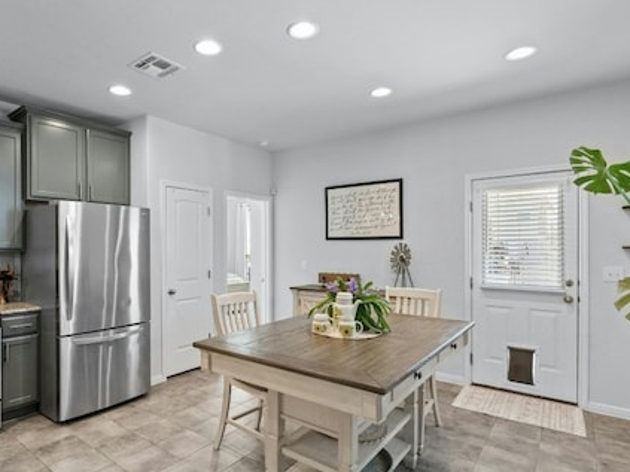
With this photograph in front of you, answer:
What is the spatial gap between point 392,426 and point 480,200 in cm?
257

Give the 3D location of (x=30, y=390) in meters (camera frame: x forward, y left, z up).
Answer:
(2.96, 2.30, -1.26)

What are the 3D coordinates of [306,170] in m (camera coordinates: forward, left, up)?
(5.29, 0.15, 0.84)

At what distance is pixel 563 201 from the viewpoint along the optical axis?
3.81m

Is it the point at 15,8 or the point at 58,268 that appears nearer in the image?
the point at 15,8

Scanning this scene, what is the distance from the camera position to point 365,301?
253 centimetres

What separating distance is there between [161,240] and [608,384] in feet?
13.3

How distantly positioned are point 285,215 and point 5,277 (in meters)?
3.27

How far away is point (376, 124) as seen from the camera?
14.7 feet

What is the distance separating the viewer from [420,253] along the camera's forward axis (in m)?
4.44

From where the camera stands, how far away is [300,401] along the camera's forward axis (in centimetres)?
201

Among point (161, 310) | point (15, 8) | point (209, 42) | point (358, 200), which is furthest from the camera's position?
point (358, 200)

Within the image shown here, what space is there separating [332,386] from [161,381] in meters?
2.82

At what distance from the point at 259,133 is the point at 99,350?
112 inches

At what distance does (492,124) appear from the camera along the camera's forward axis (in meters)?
4.11

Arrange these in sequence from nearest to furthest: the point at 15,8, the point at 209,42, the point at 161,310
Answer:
1. the point at 15,8
2. the point at 209,42
3. the point at 161,310

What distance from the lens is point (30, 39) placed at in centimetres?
232

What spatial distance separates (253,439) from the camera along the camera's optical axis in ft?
9.30

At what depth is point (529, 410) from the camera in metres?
3.61

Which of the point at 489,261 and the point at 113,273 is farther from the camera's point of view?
the point at 489,261

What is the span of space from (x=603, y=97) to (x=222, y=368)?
369 cm

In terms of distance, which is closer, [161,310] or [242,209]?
[161,310]

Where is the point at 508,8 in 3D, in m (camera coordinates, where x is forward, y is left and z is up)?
(2.42, -1.03, 1.24)
